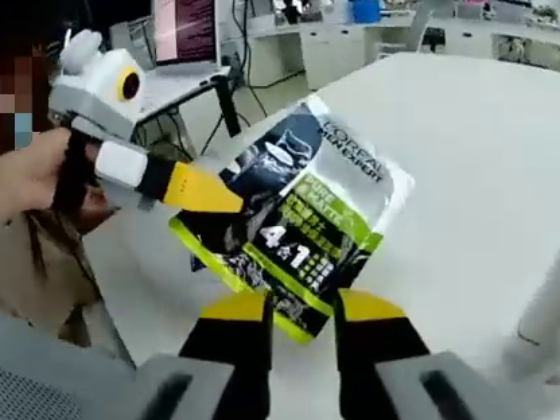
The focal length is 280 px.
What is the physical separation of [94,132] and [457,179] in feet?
1.204

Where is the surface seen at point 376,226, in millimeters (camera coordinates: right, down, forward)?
(66, 13, 187)

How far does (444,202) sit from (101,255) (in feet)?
1.473

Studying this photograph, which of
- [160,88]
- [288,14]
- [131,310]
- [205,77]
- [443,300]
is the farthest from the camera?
[288,14]

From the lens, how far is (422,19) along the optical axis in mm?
1504

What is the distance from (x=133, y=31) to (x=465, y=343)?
5.660 metres

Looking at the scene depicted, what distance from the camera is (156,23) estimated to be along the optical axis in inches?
22.58

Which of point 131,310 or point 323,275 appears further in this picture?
point 131,310

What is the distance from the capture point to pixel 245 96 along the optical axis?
3498 millimetres

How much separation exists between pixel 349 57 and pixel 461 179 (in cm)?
258.5

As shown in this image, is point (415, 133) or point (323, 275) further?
point (415, 133)

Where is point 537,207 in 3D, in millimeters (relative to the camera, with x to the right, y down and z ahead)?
(280, 12, 216)

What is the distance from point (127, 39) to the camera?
386.3 centimetres

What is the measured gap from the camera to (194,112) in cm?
201.5

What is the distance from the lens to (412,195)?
297 mm

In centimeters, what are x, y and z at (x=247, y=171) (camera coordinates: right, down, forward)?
(-2.2, -2.6, 18.9)

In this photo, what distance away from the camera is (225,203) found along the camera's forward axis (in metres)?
0.175

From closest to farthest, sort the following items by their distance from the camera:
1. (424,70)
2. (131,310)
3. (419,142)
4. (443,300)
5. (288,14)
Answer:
(443,300)
(131,310)
(419,142)
(424,70)
(288,14)

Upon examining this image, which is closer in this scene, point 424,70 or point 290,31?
point 424,70

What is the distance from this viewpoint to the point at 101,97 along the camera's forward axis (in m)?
0.165

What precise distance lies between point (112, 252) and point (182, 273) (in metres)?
0.140

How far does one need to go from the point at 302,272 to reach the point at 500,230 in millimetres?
207

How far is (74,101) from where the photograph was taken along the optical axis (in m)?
0.151
